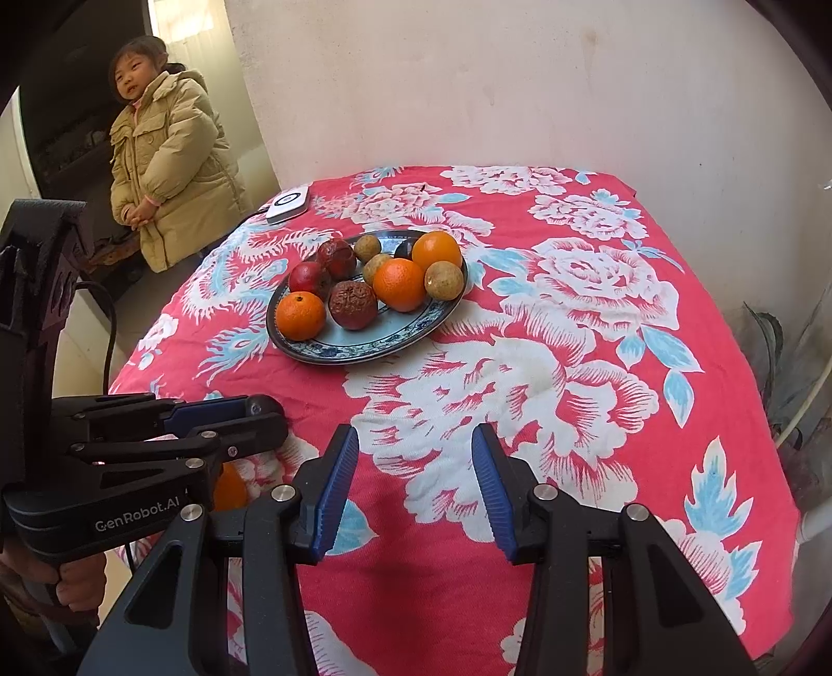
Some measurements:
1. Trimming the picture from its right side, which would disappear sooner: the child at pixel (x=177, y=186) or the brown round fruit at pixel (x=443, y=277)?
the brown round fruit
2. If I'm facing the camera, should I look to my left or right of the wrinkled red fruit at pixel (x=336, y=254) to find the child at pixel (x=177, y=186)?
right
